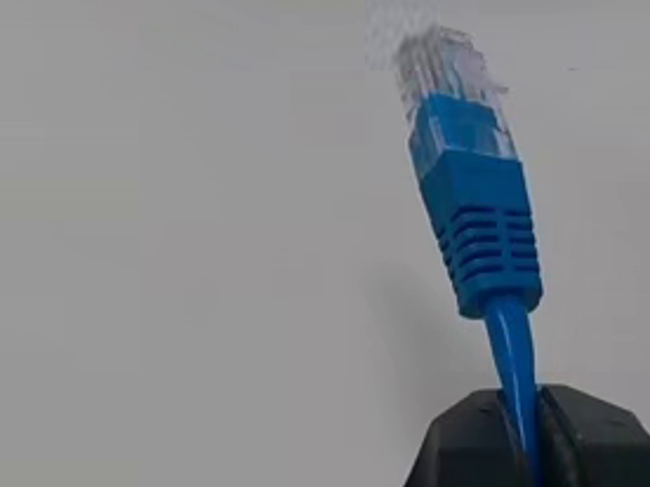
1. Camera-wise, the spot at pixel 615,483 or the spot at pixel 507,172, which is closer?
spot at pixel 615,483
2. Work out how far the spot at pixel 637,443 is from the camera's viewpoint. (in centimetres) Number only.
7.5
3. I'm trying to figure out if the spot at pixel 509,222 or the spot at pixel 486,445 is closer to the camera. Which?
spot at pixel 486,445
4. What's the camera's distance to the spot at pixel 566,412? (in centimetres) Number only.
8.2
